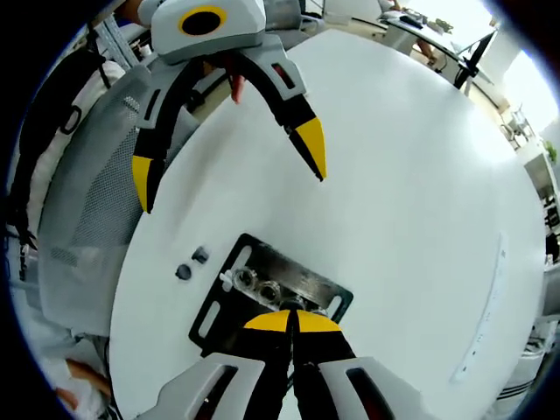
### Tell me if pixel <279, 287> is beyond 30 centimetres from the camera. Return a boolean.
False

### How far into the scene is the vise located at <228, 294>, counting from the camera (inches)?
7 inches.

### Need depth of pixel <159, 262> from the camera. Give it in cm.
20 centimetres.

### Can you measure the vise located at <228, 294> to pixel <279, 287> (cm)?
8 centimetres.

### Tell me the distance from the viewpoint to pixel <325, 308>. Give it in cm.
14 centimetres.

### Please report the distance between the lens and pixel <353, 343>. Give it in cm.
17 centimetres.

